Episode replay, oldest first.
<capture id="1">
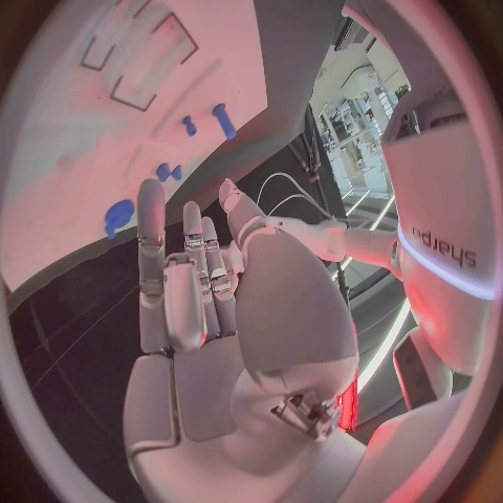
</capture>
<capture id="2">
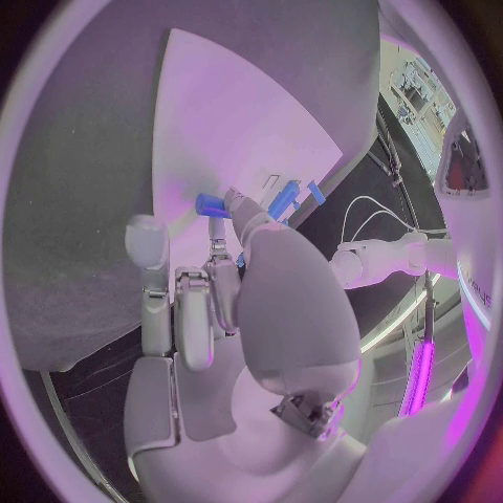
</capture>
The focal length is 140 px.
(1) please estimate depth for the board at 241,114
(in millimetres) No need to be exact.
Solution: 79 millimetres
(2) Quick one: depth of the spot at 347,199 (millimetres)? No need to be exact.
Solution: 637 millimetres
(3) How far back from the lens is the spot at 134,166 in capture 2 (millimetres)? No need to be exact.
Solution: 65 millimetres
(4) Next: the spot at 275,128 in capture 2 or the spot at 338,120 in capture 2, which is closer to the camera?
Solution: The spot at 275,128 in capture 2
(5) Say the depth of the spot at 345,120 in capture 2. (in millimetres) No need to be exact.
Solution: 155 millimetres
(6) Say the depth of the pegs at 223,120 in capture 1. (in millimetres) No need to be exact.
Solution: 163 millimetres
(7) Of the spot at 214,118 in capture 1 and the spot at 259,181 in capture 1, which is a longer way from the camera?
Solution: The spot at 259,181 in capture 1
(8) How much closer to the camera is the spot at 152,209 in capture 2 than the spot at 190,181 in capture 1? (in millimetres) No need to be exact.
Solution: 250 millimetres
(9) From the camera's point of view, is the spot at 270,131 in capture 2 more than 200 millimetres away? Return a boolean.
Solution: False
